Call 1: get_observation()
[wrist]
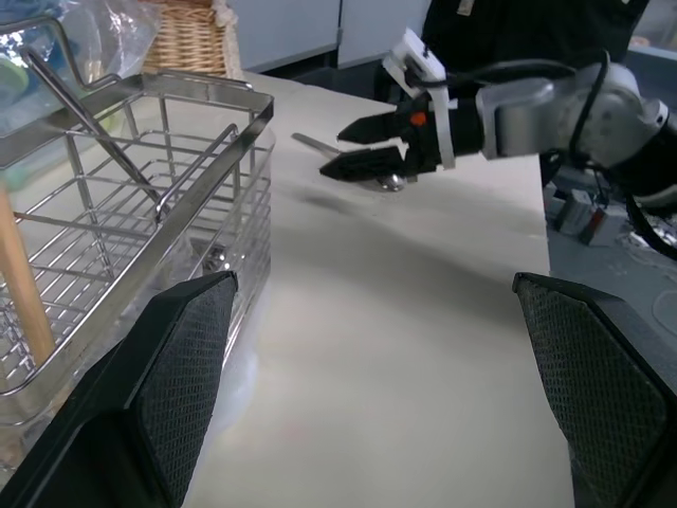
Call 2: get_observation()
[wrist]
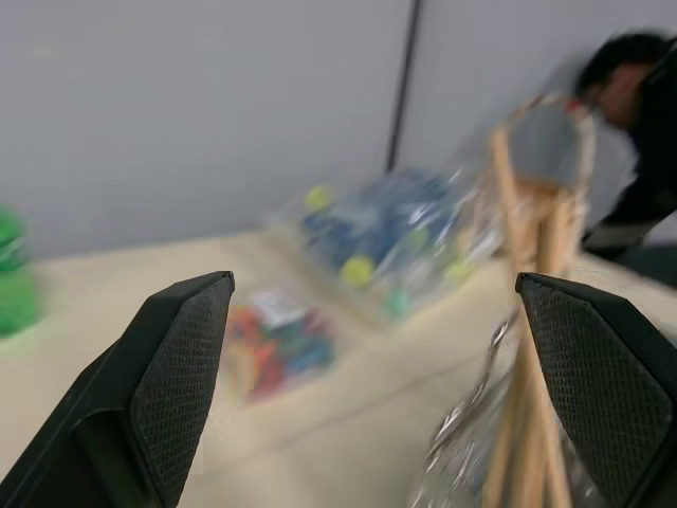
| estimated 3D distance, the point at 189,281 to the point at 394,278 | 40.2 centimetres |
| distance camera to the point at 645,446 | 6.1 centimetres |
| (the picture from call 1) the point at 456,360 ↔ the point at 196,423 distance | 23.2 centimetres |
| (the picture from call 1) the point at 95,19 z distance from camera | 47.0 centimetres |
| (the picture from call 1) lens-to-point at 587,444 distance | 7.4 centimetres |
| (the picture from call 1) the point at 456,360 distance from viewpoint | 27.9 centimetres |
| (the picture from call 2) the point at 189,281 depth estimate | 9.5 centimetres |
